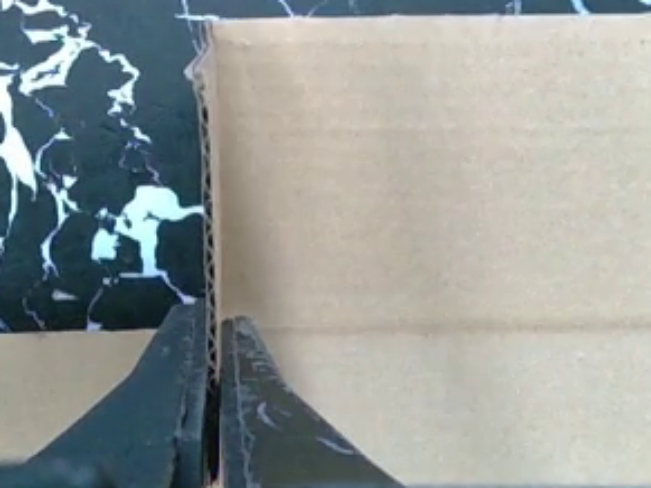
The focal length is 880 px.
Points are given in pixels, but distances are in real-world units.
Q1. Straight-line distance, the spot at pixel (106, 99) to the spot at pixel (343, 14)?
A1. 63 mm

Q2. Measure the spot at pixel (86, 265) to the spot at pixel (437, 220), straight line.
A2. 83 mm

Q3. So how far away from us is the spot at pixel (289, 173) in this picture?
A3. 173 mm

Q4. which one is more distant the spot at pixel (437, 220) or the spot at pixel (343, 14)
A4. the spot at pixel (343, 14)

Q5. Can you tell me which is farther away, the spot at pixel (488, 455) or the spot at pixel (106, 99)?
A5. the spot at pixel (106, 99)

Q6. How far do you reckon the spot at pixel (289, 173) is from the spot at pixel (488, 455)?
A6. 69 mm

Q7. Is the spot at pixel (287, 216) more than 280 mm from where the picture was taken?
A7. nope

